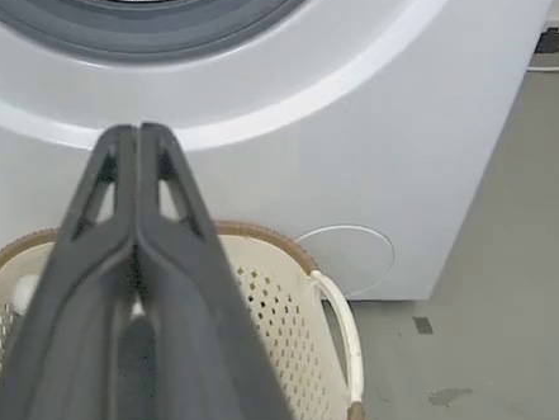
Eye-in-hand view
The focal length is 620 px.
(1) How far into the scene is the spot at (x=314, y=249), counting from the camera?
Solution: 632 mm
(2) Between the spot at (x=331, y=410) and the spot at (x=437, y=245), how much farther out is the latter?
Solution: 148 mm
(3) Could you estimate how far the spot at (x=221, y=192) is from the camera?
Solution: 561 mm
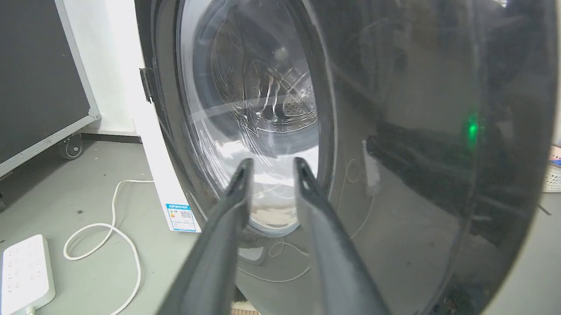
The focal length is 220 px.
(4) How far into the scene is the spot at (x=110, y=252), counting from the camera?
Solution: 598 mm
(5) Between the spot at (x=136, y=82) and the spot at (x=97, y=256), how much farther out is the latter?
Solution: 181 mm
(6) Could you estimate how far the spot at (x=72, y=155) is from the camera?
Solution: 981 mm
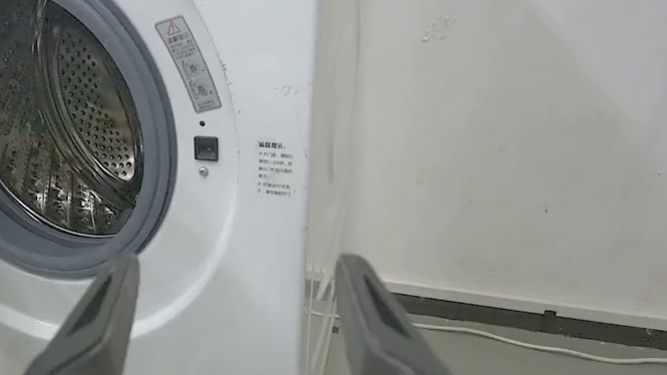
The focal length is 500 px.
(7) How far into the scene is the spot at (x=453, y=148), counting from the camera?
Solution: 934 mm
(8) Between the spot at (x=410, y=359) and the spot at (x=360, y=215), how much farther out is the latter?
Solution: 911 mm
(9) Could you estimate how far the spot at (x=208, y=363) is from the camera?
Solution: 496 mm
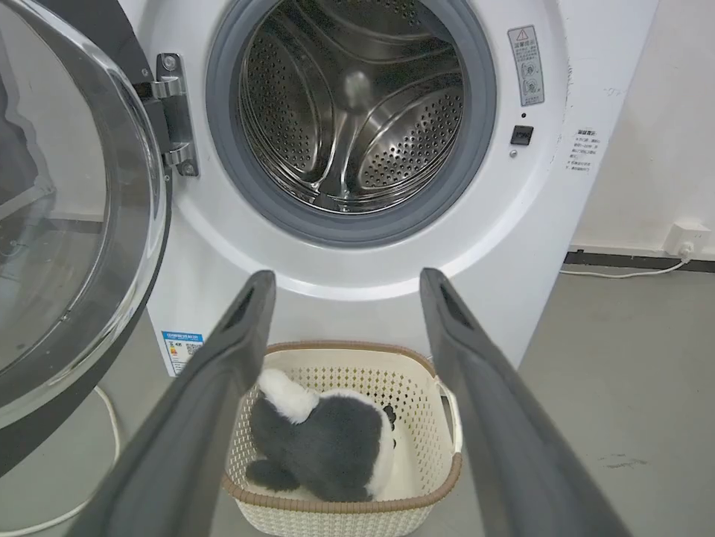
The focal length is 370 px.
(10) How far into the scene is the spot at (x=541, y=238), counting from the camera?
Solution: 471 mm
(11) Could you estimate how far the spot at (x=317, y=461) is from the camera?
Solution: 473 mm
